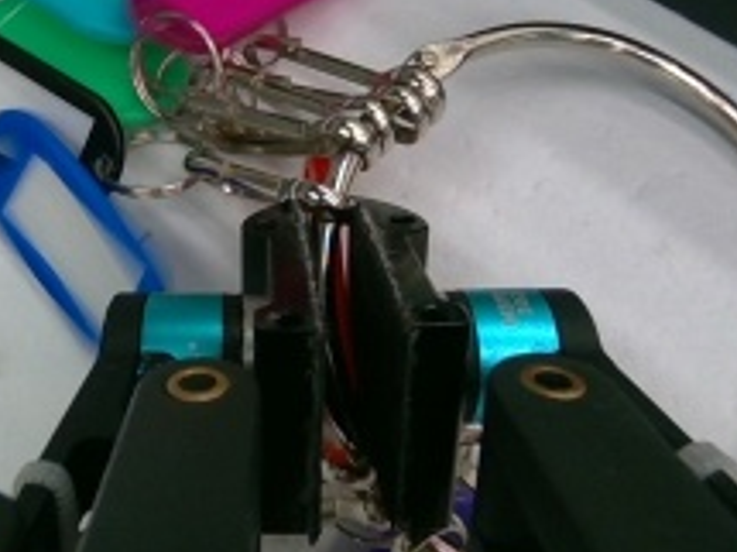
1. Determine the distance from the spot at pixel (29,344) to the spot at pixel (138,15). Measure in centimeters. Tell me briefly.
Roughly 5.7 centimeters.
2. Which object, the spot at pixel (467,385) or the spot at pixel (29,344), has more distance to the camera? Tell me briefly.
The more distant is the spot at pixel (29,344).
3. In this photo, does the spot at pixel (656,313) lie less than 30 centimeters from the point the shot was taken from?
Yes.
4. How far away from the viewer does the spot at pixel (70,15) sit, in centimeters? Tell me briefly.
I'd say 12.7 centimeters.
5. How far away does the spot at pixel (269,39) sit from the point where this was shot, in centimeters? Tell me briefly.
The spot at pixel (269,39) sits about 11.3 centimeters away.
